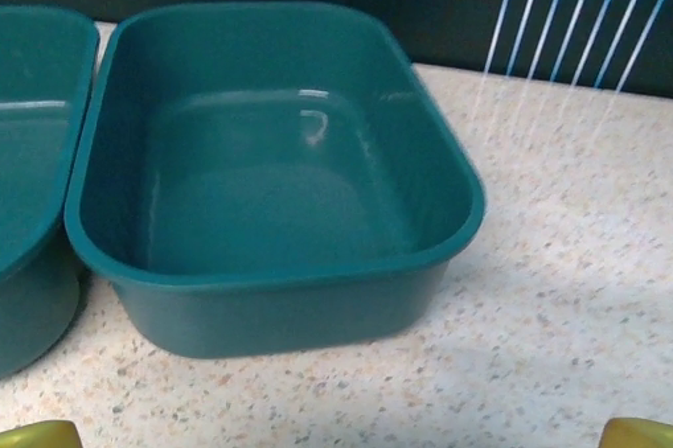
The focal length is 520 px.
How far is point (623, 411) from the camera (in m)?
0.217
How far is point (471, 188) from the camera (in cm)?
21.0
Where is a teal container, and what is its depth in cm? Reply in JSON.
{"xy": [274, 196], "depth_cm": 30.0}
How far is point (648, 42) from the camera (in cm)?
40.1
